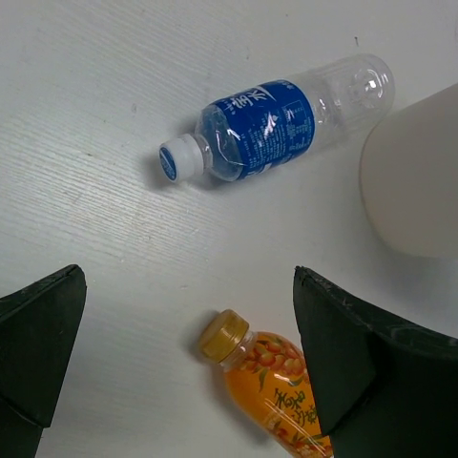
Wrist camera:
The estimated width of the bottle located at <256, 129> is 5.9 cm.
